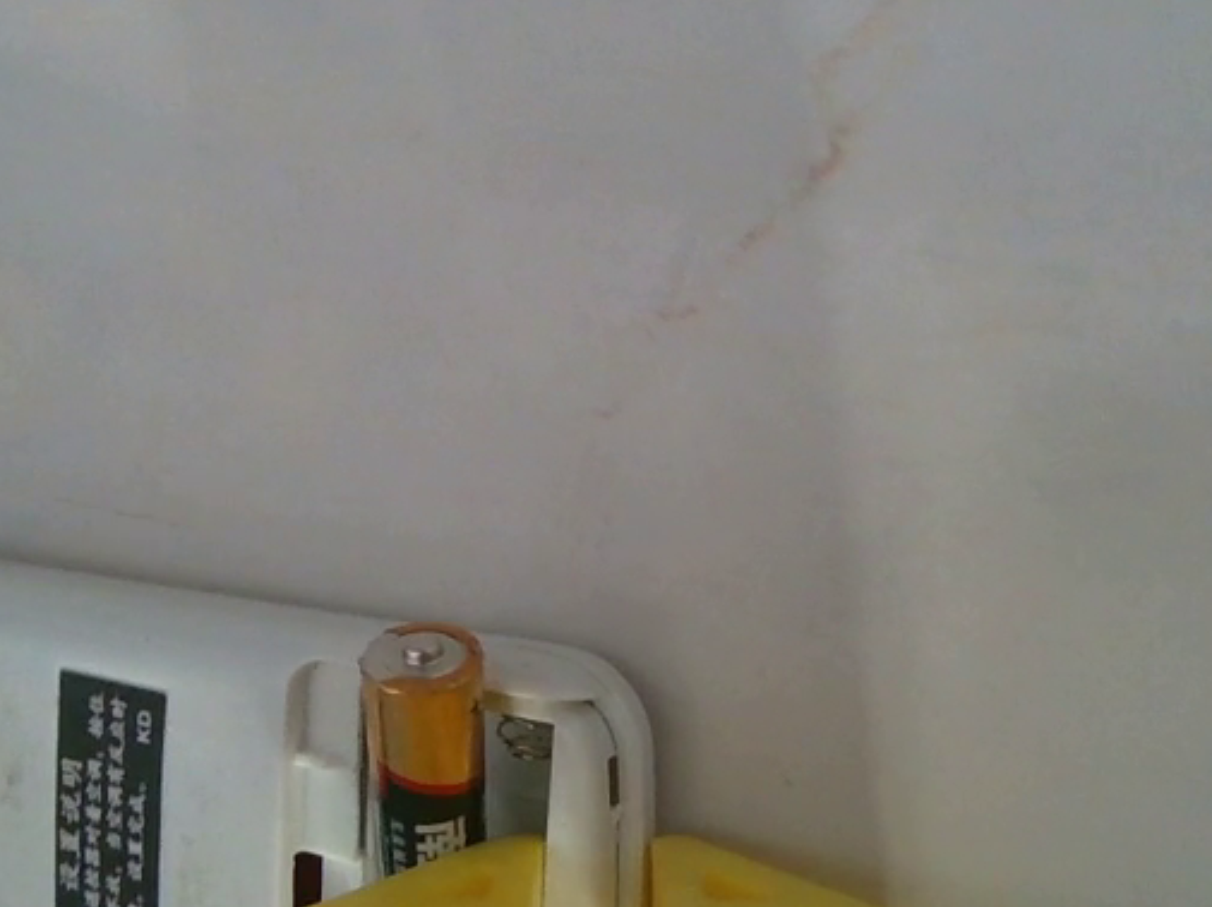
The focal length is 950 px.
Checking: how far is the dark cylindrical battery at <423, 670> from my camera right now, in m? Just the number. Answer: 0.079
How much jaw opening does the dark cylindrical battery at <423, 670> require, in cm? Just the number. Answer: 1.0
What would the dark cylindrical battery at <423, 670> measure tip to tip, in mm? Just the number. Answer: 21
